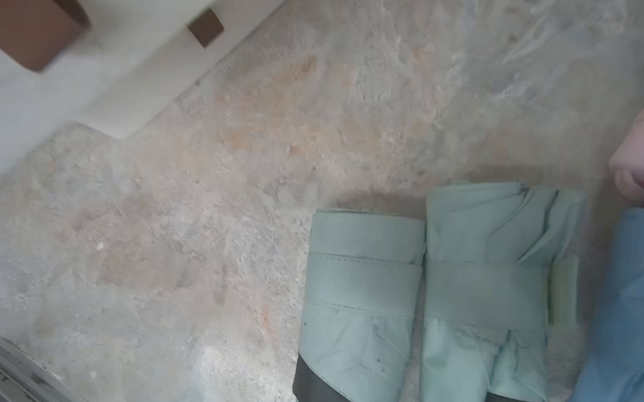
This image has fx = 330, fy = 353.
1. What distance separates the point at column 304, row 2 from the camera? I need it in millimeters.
281 mm
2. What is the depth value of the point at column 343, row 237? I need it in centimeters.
21.2 cm
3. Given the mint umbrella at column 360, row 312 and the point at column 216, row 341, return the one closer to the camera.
the mint umbrella at column 360, row 312
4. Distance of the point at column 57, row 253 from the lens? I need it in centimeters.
31.6 cm
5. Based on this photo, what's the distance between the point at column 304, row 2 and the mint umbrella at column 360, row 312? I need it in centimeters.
22.8 cm
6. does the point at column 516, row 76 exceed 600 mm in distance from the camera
no
